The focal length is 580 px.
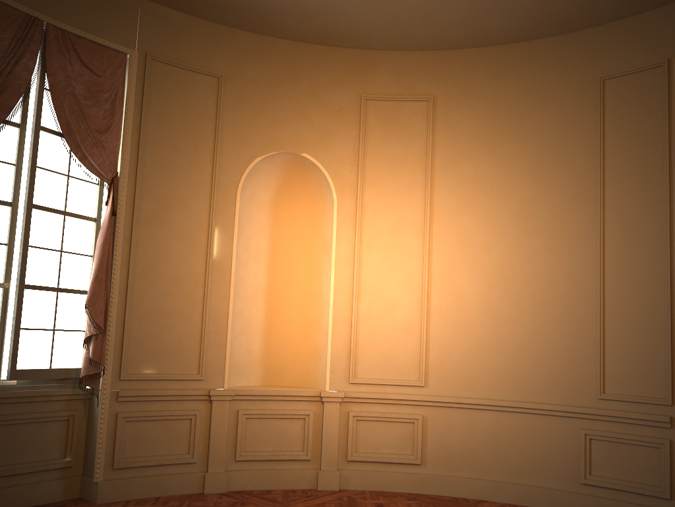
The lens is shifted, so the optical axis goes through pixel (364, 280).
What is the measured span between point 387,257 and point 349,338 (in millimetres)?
859

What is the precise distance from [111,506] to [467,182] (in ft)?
13.6

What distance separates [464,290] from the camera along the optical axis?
549cm

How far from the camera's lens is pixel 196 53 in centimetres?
535

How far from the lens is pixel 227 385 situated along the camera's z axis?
17.6ft

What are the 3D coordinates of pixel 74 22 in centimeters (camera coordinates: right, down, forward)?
(-233, -207, 469)

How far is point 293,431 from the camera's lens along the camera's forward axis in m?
5.40

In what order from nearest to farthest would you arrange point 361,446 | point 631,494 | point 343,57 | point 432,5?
point 631,494 < point 432,5 < point 361,446 < point 343,57

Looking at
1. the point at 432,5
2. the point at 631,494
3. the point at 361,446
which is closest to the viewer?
the point at 631,494

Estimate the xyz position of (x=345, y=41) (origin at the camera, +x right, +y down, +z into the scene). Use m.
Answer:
(-0.18, -2.33, 5.70)

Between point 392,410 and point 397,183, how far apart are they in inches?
85.4

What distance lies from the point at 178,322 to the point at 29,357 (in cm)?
116

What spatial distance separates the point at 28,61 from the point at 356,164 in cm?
284

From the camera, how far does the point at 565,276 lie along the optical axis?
5.16 meters

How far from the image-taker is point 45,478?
4.62m

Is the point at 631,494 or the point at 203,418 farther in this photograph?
the point at 203,418

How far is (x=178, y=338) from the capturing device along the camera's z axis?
510 centimetres

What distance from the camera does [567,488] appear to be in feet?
16.3

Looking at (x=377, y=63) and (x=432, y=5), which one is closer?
(x=432, y=5)

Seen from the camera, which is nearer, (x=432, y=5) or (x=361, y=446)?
(x=432, y=5)

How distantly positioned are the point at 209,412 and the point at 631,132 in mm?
4378

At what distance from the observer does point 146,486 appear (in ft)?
15.9

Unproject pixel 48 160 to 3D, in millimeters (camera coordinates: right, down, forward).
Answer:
(-2498, -945, 4620)
